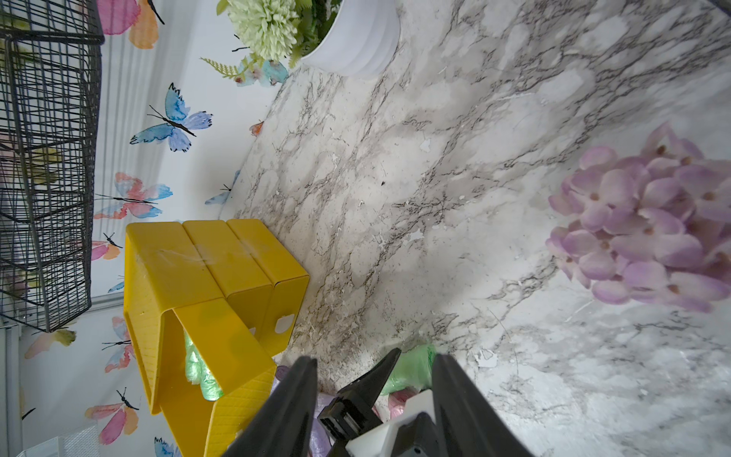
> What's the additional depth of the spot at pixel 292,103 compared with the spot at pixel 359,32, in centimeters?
21.5
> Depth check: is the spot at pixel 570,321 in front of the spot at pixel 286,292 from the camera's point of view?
Yes
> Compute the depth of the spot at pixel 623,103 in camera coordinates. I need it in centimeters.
21.0
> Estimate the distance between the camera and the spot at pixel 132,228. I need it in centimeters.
39.9
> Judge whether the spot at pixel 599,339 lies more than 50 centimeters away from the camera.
No
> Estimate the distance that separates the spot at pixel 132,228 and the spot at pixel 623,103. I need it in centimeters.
61.7
